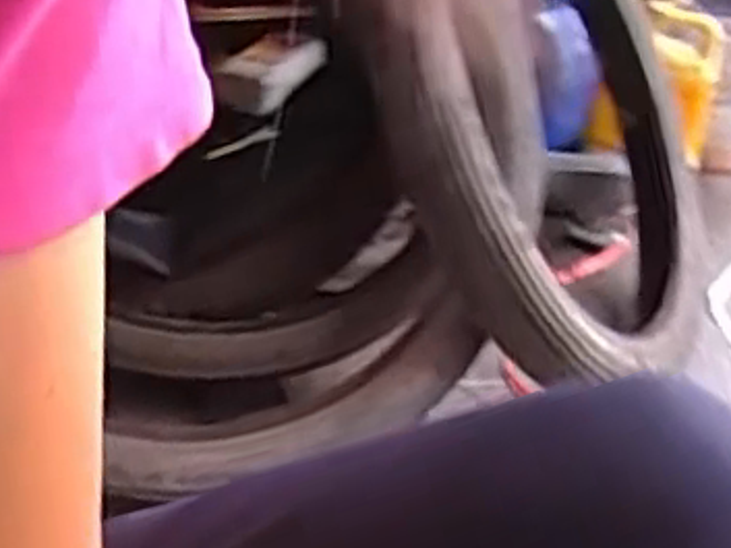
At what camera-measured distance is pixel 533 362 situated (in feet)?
3.091

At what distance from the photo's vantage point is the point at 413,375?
3.173 feet

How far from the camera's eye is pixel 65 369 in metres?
0.279

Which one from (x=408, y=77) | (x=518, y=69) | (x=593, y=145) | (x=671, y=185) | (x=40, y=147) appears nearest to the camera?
(x=40, y=147)

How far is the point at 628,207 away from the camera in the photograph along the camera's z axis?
4.628 feet

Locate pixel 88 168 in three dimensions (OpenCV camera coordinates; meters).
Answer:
(-0.061, -0.024, 0.272)

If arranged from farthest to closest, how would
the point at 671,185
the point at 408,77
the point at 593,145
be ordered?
the point at 593,145 > the point at 671,185 > the point at 408,77

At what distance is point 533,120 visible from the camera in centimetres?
104.6

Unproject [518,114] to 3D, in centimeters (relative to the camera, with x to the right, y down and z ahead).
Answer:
(13.2, -13.7, 102.9)

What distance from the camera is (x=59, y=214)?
0.879 ft

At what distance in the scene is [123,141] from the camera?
28.2 cm

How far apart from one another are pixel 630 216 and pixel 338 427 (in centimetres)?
60.0

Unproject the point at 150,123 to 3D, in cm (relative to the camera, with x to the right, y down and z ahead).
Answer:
(-5.1, -3.6, 29.1)

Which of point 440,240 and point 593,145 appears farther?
point 593,145

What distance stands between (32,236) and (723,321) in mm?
1138

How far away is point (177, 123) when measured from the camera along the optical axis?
0.987ft

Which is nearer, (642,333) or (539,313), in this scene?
(539,313)

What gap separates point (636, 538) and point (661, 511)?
0.40 inches

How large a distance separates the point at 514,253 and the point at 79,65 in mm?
681

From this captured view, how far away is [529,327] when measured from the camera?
0.927 meters

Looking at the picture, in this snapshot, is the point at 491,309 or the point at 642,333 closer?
the point at 491,309

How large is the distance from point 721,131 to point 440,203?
0.819m

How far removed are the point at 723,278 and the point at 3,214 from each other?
48.54 inches
